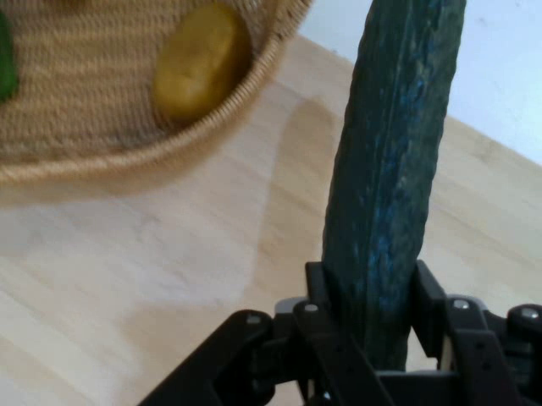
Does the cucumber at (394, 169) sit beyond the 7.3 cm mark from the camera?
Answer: yes
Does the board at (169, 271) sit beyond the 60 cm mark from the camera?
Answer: no
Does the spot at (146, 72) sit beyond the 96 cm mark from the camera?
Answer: no
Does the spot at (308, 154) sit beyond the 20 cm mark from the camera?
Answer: yes
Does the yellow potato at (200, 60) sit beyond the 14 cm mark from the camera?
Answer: yes
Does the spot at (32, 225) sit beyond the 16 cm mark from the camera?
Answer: yes
